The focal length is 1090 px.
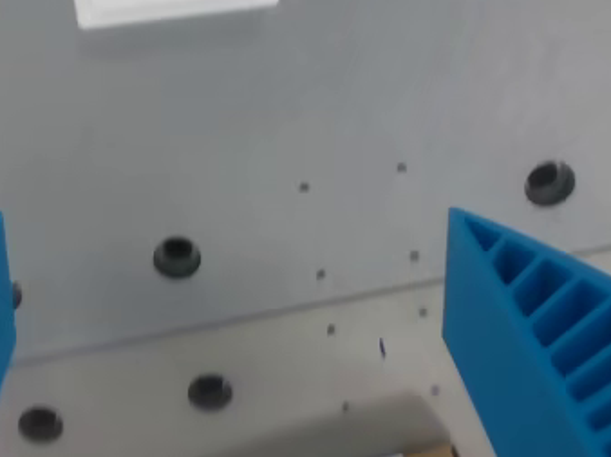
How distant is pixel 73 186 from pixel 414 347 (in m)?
0.148

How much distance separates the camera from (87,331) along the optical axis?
0.421 metres

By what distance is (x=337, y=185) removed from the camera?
404 millimetres

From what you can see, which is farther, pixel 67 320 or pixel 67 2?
pixel 67 320

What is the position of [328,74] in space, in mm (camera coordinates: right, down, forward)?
(8, -54, 386)

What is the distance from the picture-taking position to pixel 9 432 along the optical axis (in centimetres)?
43.7

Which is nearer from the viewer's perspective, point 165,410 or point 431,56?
point 431,56

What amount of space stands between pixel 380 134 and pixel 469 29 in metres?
0.047

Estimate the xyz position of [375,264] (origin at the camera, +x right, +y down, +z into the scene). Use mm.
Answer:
(26, 14, 419)

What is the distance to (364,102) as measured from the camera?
0.391 m

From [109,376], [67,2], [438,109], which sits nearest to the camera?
[67,2]

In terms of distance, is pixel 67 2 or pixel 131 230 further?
pixel 131 230

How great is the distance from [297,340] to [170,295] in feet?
0.175

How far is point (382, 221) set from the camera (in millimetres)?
411

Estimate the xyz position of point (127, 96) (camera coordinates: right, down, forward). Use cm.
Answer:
(-6.3, -4.7, 38.3)

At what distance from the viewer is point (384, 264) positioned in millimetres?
419

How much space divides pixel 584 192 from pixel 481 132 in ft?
0.153

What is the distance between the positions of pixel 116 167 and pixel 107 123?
0.055ft

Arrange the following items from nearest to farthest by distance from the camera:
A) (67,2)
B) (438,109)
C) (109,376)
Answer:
1. (67,2)
2. (438,109)
3. (109,376)

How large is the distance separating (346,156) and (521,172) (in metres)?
0.065

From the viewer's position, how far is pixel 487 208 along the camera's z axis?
0.413 m

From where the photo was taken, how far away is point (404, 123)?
0.396 m

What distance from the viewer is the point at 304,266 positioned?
417 millimetres
